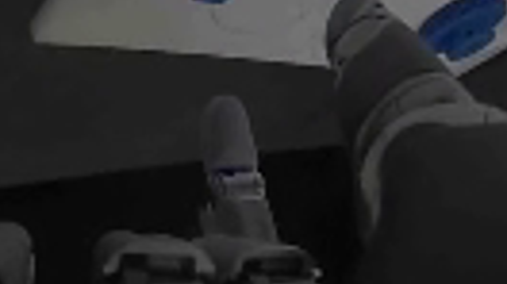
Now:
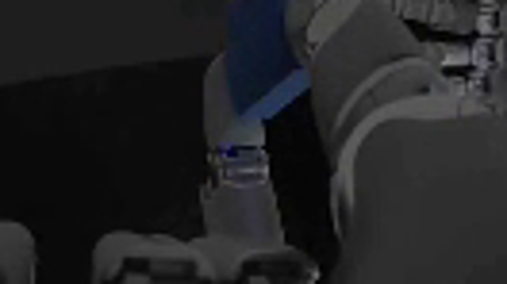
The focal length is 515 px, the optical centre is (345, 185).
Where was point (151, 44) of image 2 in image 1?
[322, 133]
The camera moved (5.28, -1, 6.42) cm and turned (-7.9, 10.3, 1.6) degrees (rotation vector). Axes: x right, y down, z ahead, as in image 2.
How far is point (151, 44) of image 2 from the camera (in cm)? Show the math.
Match in image 1: (322, 133)
Lens distortion: too large to triangulate
Depth ~ 41.6 cm
